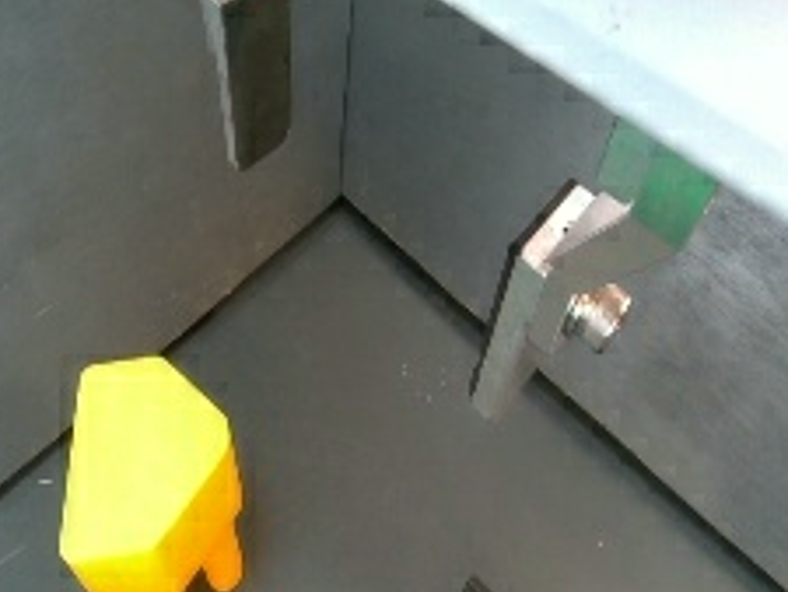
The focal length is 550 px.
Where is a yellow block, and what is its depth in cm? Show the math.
Location: (155, 481)
Edge pixels: (68, 500), (239, 500)
Apparent size = 239 - 68 = 171 px
Real size ≈ 6.5 cm
Distance from the camera = focal length · real size / apparent size = 550 · 6.5 / 171 = 20.9 cm
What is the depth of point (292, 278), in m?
0.383
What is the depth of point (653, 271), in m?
0.302
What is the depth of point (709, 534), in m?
0.297
